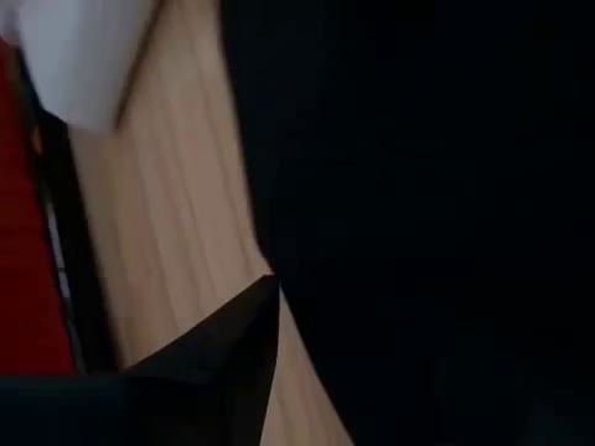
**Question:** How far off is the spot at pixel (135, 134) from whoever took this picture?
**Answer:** 28.0 centimeters

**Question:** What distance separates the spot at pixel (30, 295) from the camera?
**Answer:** 30.5 centimeters

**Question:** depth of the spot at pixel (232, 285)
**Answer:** 21.3 centimeters

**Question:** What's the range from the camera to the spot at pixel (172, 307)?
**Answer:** 26.4 centimeters

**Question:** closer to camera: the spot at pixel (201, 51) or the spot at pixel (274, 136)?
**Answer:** the spot at pixel (274, 136)

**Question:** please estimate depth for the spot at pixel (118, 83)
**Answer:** 27.1 centimeters

